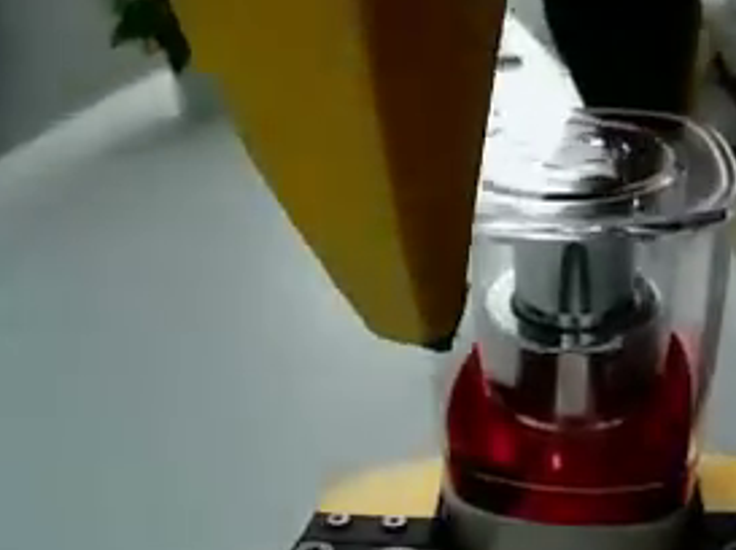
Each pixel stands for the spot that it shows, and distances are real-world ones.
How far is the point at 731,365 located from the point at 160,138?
815 millimetres

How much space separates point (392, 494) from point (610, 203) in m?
0.062

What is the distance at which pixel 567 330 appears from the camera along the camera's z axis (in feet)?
0.226

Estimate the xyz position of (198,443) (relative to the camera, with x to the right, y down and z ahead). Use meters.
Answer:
(-0.088, 0.082, 0.267)

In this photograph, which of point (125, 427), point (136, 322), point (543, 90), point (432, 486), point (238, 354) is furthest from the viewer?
point (543, 90)

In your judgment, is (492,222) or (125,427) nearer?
(492,222)

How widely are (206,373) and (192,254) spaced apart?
160mm

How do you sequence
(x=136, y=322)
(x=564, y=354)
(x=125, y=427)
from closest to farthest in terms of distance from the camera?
(x=564, y=354) < (x=125, y=427) < (x=136, y=322)

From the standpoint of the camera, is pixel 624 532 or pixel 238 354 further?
pixel 238 354

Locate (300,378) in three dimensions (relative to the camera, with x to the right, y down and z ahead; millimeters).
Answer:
(-37, 54, 298)

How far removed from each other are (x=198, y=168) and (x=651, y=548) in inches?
25.61

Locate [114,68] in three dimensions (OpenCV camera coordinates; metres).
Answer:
(-1.211, -0.856, 2.301)

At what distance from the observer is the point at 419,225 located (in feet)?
0.127

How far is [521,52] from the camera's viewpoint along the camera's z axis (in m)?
1.012

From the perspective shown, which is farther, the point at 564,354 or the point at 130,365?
the point at 130,365

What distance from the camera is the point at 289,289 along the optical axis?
0.379 meters

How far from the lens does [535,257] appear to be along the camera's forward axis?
0.069 meters

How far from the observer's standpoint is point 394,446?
24.6 centimetres

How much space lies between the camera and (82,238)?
52.9cm

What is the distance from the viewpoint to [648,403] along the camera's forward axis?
0.069m

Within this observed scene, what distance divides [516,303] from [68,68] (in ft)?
9.254

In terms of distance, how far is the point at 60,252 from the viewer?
51.0cm

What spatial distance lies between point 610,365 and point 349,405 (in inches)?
8.50
